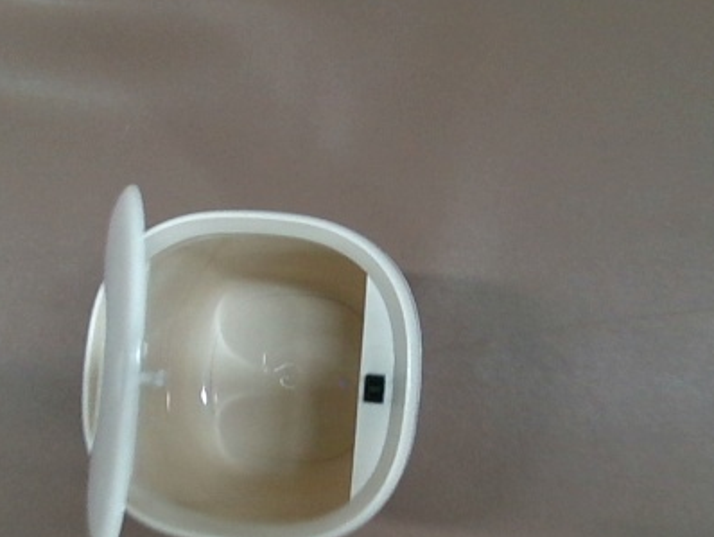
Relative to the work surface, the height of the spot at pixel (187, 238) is 4.1 inches.
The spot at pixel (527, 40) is 0.0 inches above the work surface.
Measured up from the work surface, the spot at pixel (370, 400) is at 5.1 inches.
